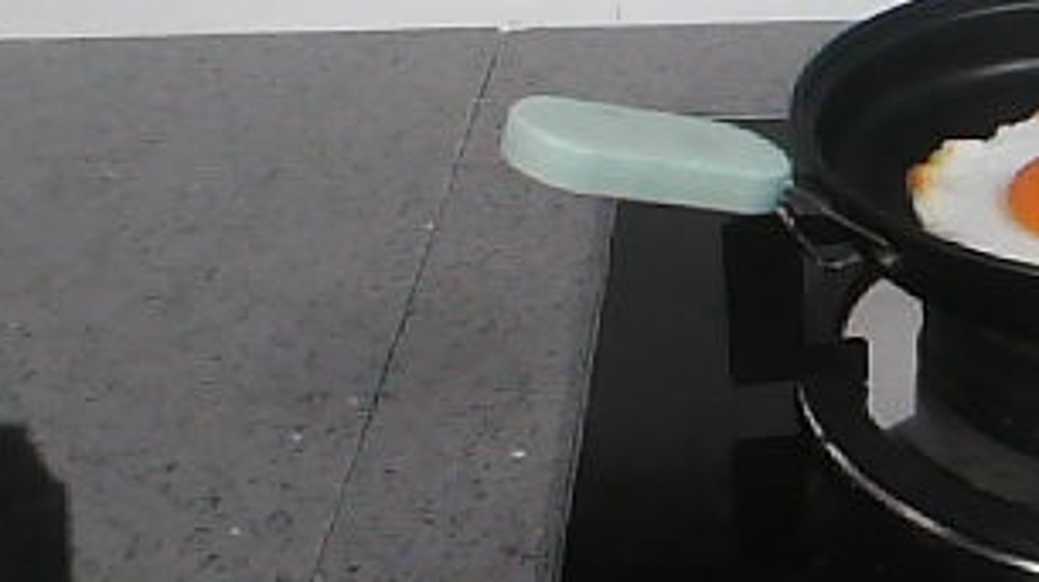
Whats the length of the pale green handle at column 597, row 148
I'd put the pale green handle at column 597, row 148 at 6.3 centimeters.
